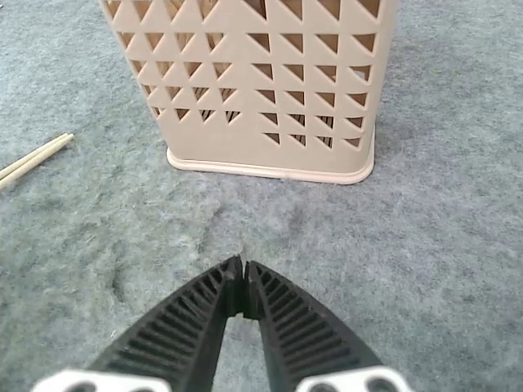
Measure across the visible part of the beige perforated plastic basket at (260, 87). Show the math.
Actual size ≈ 13.0 cm
Edges: (144, 91), (380, 91)
Size in pixels = 380 − 144 = 236 px
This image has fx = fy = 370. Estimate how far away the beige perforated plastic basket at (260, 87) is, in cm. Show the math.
Depth = focal length × actual size / size in pixels = 370 × 13.0 / 236 = 20.4 cm
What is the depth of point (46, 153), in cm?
27.6
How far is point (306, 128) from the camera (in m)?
0.206
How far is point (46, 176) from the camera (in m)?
0.263
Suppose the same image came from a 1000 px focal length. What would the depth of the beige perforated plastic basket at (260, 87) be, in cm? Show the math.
Depth = focal length × actual size / size in pixels = 1000 × 13.0 / 236 = 55.1 cm
